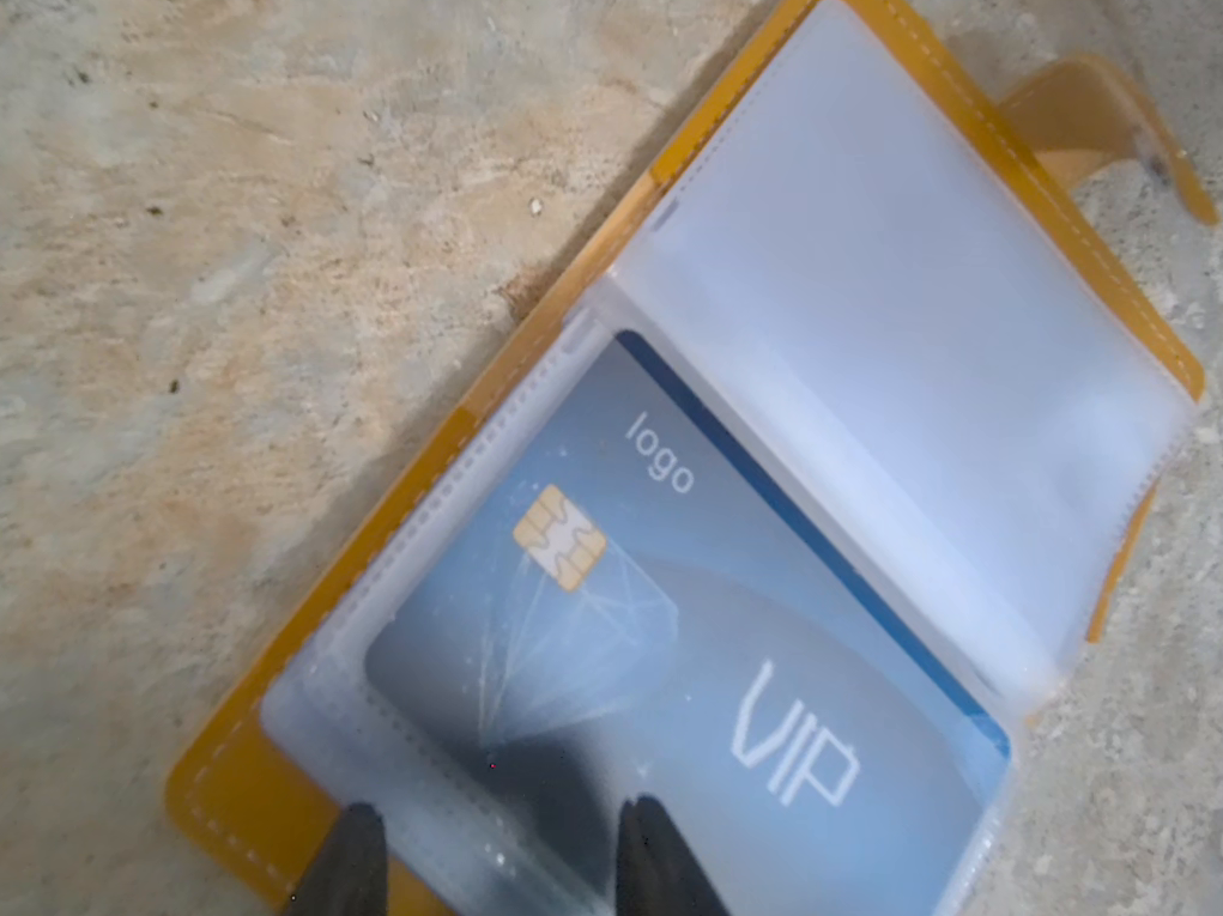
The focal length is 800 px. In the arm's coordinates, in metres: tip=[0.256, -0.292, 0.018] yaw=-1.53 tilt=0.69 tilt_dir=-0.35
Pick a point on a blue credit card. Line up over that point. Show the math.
Blue credit card: pixel (639, 638)
Where the gripper would land: (485, 839)
Gap right in the image ≈ 0.021 m
Gap up in the image ≈ 0.021 m
Image right, in the arm's axes = (cos(yaw), sin(yaw)) = (cos(-1.53), sin(-1.53)) = (0.041, -0.999)
Image up, in the arm's axes = (-sin(yaw), cos(yaw)) = (0.999, 0.041)
Move = gap right * image right + gap up * image up = 0.021 * (0.041, -0.999) + 0.021 * (0.999, 0.041) = (0.022, -0.020) m
Target = tip + move = (0.256, -0.292) + (0.022, -0.020) = (0.278, -0.312) m
Length of the move = sqrt(0.022^2 + (-0.020)^2) = 0.030 m
Lined up already (within 0.02 m)? 0.030 >= 0.02, so no
